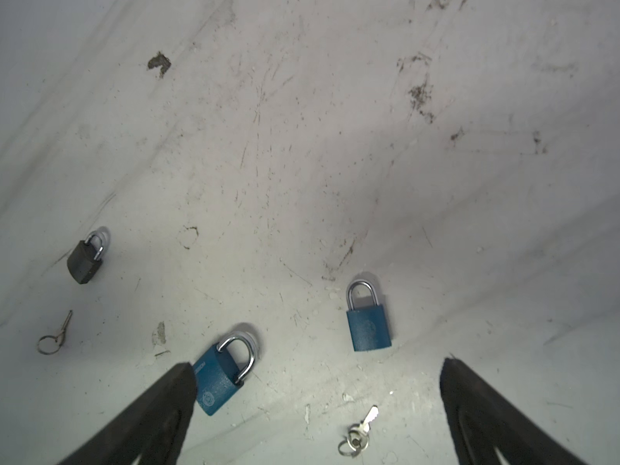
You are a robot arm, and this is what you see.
Is the gap between the fingertips and the ringed key located at (359, 436) smaller than 0.082 metres? (yes/no)
Answer: no
